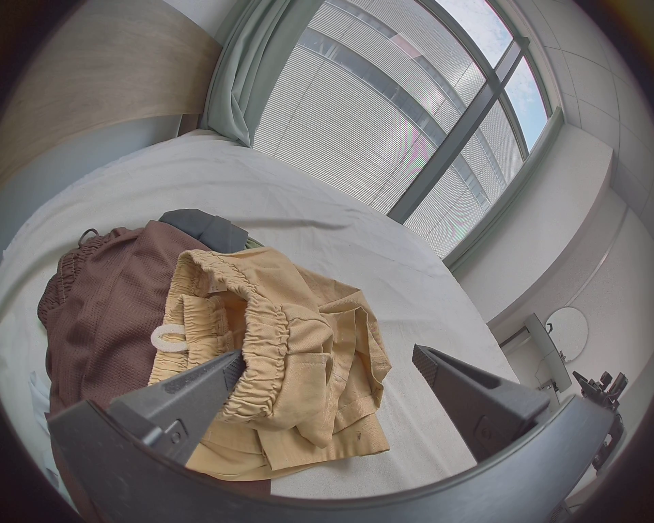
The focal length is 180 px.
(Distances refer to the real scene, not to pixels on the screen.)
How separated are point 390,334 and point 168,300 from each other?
1.286ft

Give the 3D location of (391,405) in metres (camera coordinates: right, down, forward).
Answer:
(0.111, 0.241, 0.235)

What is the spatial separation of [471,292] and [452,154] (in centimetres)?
146.5

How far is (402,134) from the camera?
102.9 cm

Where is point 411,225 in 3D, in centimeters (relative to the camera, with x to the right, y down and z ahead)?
(78.6, -34.0, 150.6)

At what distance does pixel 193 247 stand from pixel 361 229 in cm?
65.0

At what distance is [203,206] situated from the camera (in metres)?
0.32

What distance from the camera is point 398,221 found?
4.717ft

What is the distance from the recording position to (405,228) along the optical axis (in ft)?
4.61

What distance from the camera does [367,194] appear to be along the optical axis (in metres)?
1.32

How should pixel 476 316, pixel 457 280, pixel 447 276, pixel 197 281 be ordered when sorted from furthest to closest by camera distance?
pixel 457 280 → pixel 447 276 → pixel 476 316 → pixel 197 281

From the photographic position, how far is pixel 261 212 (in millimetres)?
425

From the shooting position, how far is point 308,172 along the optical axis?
1105 millimetres

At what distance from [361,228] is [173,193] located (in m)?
0.68

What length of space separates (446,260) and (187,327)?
2.27 m

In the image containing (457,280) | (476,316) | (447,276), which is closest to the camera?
(476,316)

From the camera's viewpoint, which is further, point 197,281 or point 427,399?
point 427,399

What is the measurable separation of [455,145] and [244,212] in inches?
62.28

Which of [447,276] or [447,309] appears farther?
[447,276]

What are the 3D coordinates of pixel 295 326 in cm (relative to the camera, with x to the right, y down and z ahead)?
(-2.1, 4.3, 11.4)

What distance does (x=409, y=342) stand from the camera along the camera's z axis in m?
0.37

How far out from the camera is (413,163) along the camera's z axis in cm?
120.6

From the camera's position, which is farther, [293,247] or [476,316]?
[476,316]
